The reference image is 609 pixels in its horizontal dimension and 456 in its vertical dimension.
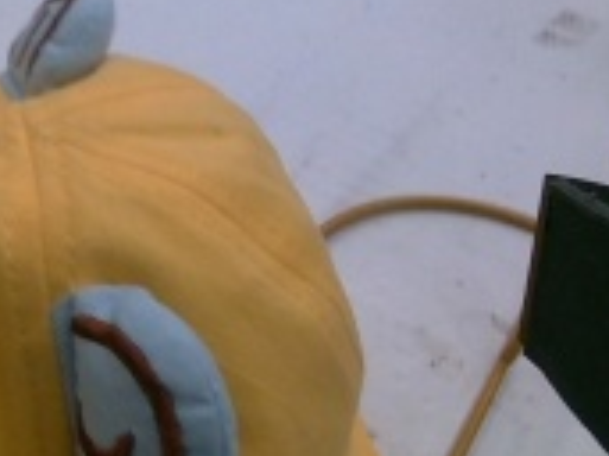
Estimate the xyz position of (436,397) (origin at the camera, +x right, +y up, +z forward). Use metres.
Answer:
(0.042, -0.056, 0.274)

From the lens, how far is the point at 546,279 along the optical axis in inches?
4.17

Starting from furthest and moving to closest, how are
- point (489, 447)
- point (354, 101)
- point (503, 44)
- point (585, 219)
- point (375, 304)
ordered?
point (503, 44)
point (354, 101)
point (375, 304)
point (489, 447)
point (585, 219)

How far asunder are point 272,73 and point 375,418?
18.7cm

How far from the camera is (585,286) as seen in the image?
0.10 m

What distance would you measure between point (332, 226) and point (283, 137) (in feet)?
0.19

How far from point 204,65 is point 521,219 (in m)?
0.16

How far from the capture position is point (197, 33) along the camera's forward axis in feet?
1.30

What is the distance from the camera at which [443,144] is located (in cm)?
37.3

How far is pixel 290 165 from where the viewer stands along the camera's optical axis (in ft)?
1.11

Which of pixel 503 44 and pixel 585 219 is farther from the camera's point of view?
pixel 503 44

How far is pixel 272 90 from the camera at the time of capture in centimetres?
37.4

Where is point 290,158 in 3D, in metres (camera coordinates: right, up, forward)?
(-0.007, 0.031, 0.342)

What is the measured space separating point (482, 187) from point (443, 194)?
0.02 m

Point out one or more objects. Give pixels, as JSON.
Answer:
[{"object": "yellow hat", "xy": [112, 233]}, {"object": "blue ear", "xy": [144, 422]}]

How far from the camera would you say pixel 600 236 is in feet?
0.31

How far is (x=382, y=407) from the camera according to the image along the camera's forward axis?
0.27m

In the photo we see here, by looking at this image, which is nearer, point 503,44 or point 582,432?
point 582,432
